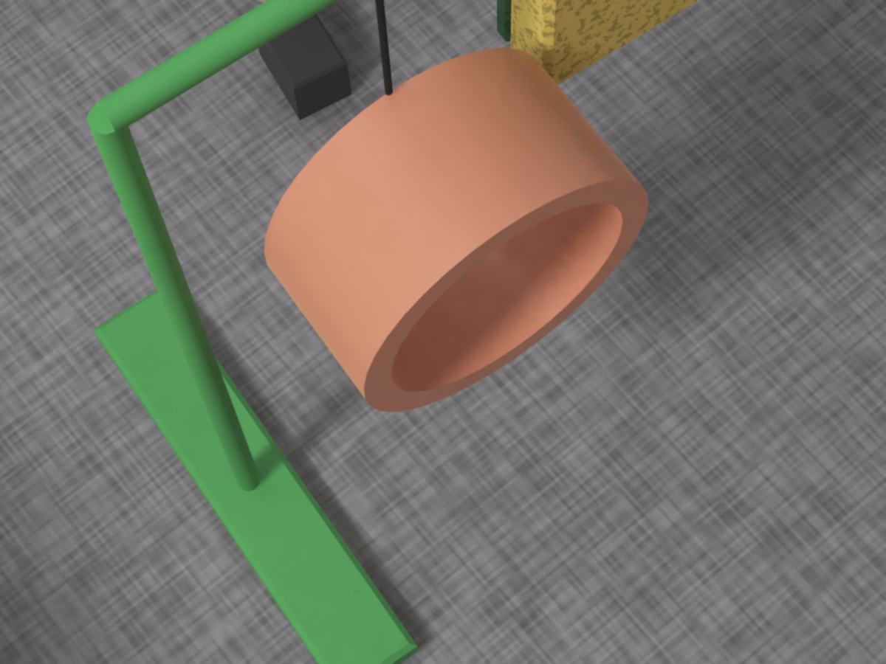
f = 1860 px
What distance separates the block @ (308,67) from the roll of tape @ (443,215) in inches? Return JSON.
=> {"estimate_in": 9}
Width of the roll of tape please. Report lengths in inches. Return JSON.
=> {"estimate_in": 4}
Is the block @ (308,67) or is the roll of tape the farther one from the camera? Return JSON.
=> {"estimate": "block"}
